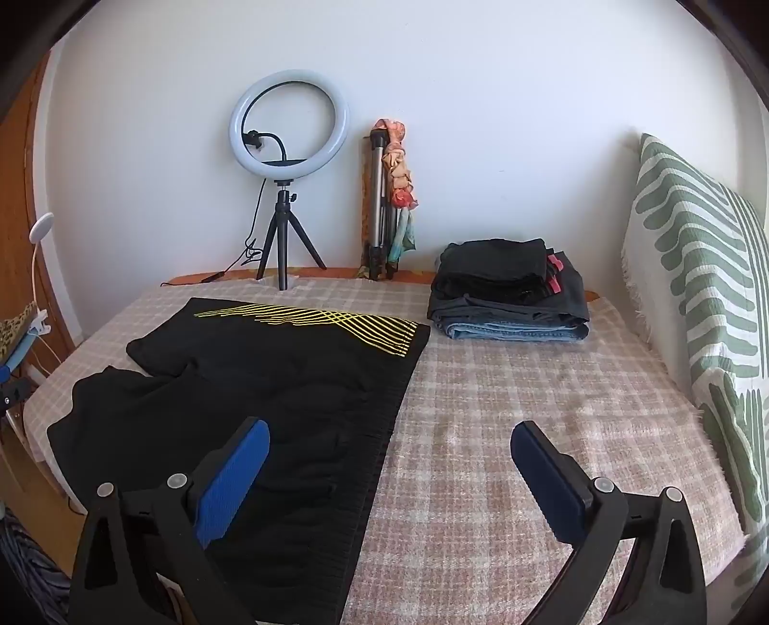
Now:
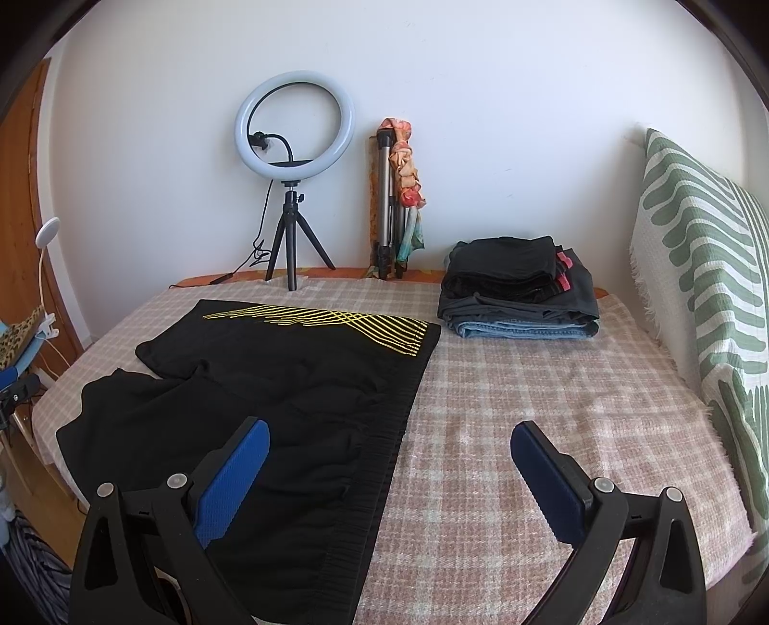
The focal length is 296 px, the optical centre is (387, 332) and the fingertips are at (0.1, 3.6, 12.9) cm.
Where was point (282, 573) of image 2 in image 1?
[269, 570]
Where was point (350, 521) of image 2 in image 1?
[337, 520]
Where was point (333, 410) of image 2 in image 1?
[322, 408]
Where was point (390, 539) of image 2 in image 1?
[377, 538]
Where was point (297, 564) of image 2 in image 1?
[284, 562]
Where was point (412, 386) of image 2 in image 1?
[401, 386]
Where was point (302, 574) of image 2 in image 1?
[289, 572]
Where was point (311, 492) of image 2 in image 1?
[299, 489]
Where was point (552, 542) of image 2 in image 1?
[541, 543]
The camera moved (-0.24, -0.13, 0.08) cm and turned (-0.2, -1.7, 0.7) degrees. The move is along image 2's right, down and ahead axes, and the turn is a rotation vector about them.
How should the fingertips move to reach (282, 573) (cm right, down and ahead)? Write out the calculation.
In image 1: (269, 570)
Lens distortion: too large to triangulate
Depth by eye ≈ 14.9 cm
Right of the camera ≈ -7.5 cm
Down from the camera ≈ 17.2 cm
Offset = (right, down, depth) − fingertips = (-7.5, 17.2, 14.9) − (0.1, 3.6, 12.9) = (-7.6, 13.6, 2.0) cm
Between the fingers? no
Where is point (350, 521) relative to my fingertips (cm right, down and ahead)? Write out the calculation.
In image 1: (337, 520)
Lens distortion: too large to triangulate
Depth by eye ≈ 19.0 cm
Right of the camera ≈ -2.8 cm
Down from the camera ≈ 14.3 cm
Offset = (right, down, depth) − fingertips = (-2.8, 14.3, 19.0) − (0.1, 3.6, 12.9) = (-2.9, 10.7, 6.1) cm
Between the fingers? no
